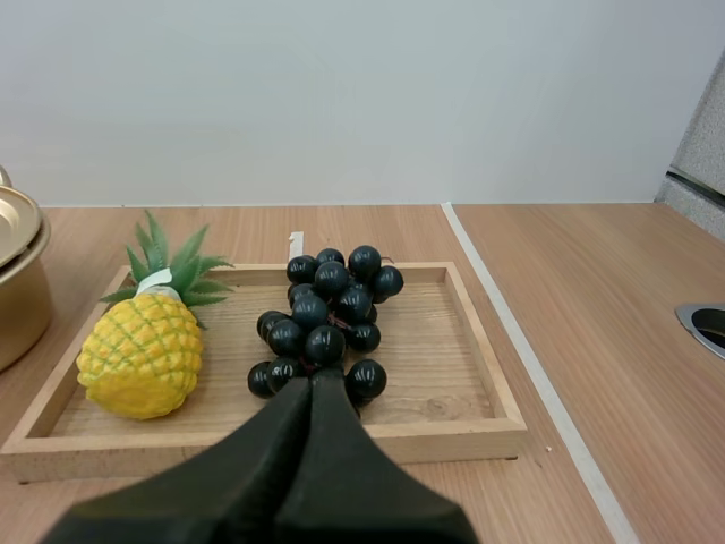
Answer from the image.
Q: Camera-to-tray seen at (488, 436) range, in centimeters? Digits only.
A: 22.6
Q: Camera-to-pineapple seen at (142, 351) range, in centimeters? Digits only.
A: 21.3
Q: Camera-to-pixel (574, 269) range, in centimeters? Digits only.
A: 39.3
